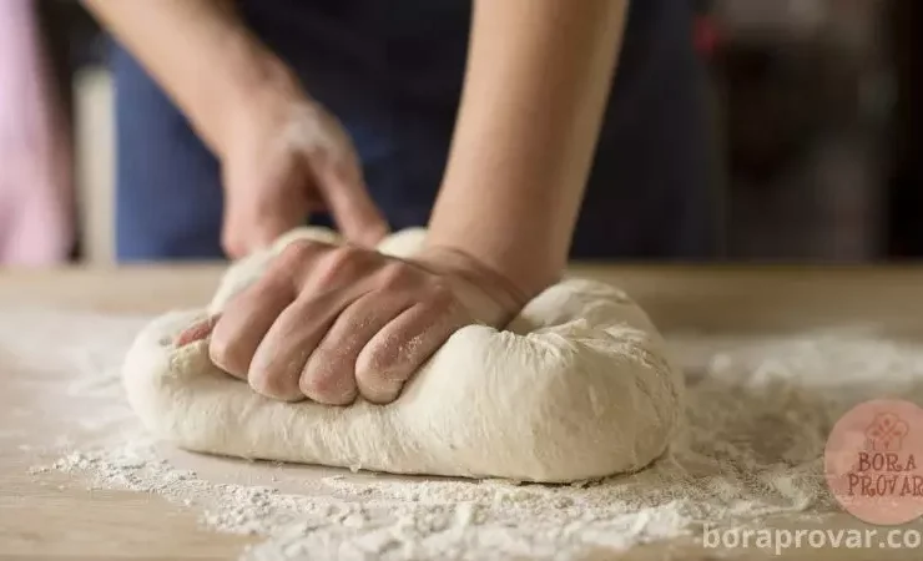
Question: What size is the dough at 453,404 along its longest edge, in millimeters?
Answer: 280 millimeters

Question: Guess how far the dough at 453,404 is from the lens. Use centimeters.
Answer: 83.4 centimeters

